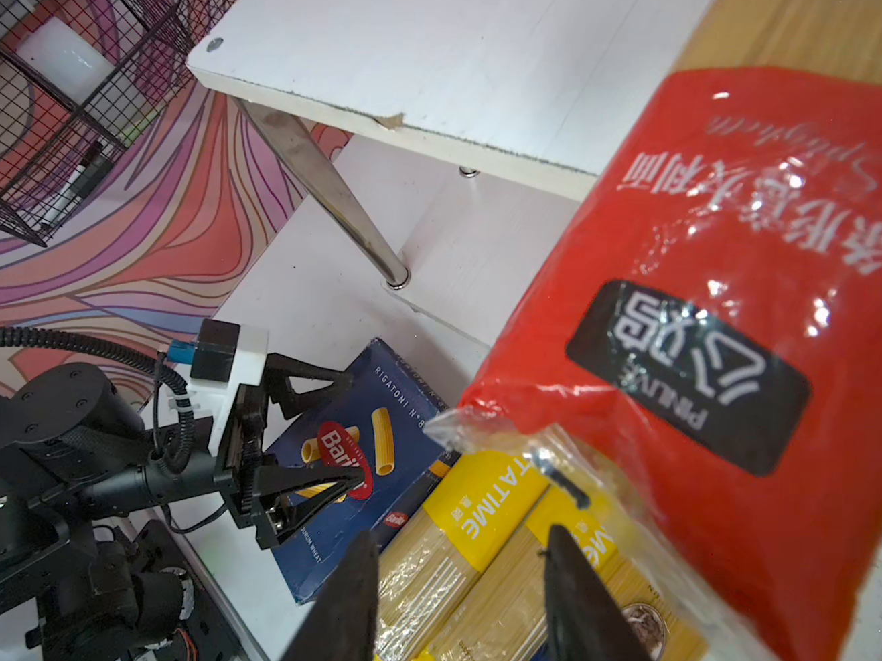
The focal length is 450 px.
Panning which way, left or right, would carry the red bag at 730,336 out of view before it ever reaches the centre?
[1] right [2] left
2
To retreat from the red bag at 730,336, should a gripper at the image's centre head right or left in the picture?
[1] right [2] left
2
